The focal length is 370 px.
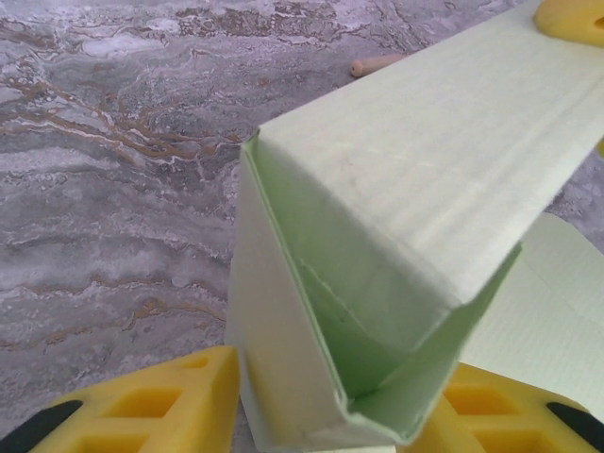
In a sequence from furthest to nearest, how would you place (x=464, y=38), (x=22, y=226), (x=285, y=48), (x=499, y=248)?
(x=285, y=48)
(x=22, y=226)
(x=464, y=38)
(x=499, y=248)

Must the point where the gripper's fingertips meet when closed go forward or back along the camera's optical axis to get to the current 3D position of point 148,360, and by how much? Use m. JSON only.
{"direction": "forward", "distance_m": 0.033}

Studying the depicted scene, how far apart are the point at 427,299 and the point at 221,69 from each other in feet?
0.656

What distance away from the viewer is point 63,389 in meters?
0.115

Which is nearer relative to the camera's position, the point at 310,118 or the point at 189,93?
the point at 310,118

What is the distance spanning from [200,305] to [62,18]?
16.9 cm

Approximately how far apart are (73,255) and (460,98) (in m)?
0.137

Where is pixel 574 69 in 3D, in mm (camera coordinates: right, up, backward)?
(55, 33, -76)

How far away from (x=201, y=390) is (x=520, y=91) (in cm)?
8.1

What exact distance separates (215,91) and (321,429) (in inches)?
7.10

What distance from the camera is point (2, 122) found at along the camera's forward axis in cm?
15.1

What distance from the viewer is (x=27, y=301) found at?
123 millimetres

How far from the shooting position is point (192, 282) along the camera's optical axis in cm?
14.3

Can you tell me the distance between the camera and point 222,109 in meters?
0.192

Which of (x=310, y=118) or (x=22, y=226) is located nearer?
(x=310, y=118)

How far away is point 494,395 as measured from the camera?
0.222 ft

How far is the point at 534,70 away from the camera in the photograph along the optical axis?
2.95 inches

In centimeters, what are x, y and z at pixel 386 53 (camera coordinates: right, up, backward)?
(5.8, 12.6, -26.7)

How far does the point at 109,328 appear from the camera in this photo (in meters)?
0.127

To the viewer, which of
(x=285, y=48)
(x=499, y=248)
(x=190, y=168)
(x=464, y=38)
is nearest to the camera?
(x=499, y=248)

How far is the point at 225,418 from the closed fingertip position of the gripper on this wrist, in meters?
0.024

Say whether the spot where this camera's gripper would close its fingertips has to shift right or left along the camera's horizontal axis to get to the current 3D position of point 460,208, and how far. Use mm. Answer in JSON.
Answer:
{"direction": "right", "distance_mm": 19}

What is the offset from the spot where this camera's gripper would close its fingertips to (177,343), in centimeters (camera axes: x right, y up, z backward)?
(-4.7, -0.6, -3.8)

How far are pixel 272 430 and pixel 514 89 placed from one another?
0.093m

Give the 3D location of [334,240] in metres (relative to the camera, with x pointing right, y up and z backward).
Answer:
(0.004, -0.002, -0.052)

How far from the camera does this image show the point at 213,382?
72mm

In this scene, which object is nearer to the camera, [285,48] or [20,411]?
[20,411]
